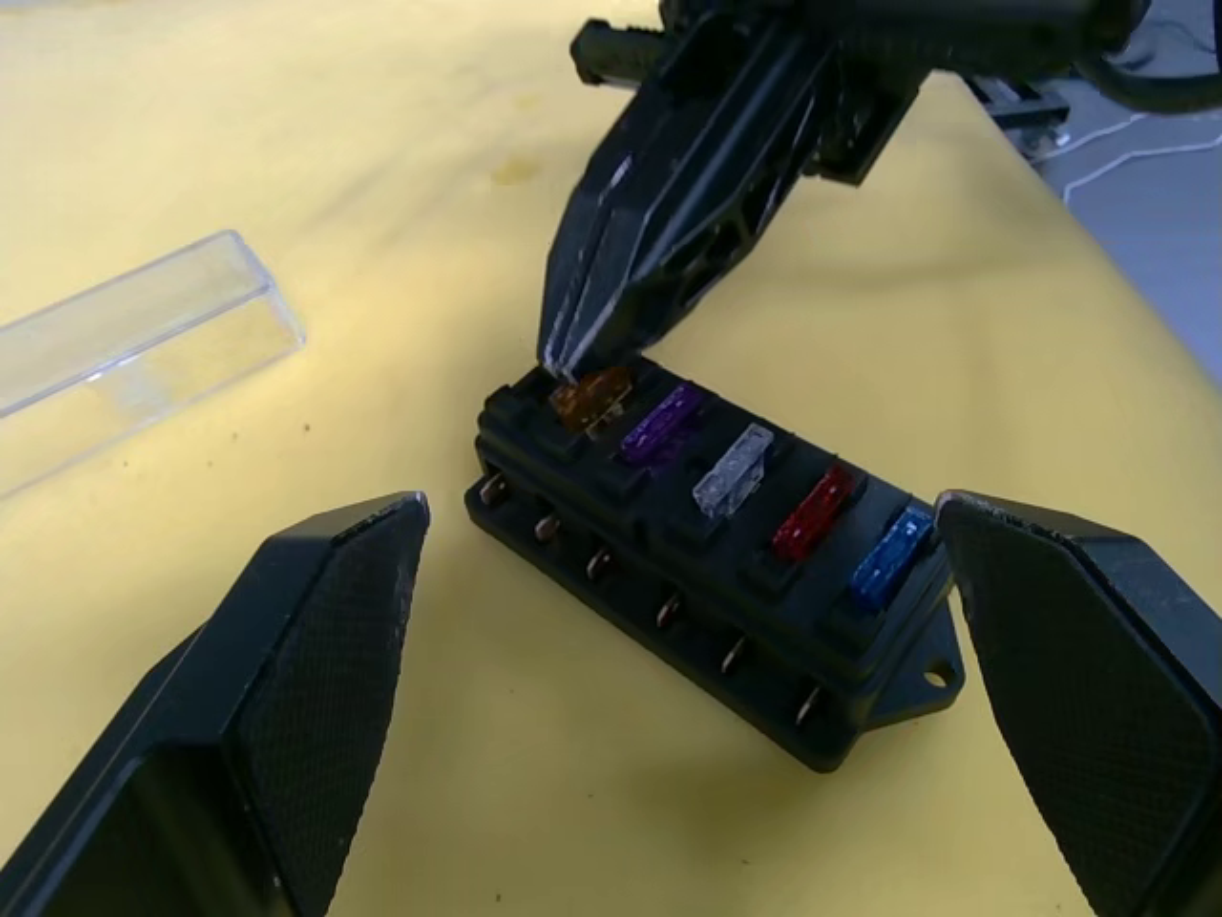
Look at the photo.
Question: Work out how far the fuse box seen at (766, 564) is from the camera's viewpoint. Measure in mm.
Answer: 131 millimeters

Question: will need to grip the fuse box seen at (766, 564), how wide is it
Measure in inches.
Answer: 2.0 inches

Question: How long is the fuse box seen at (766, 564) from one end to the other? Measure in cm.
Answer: 10.3 centimeters

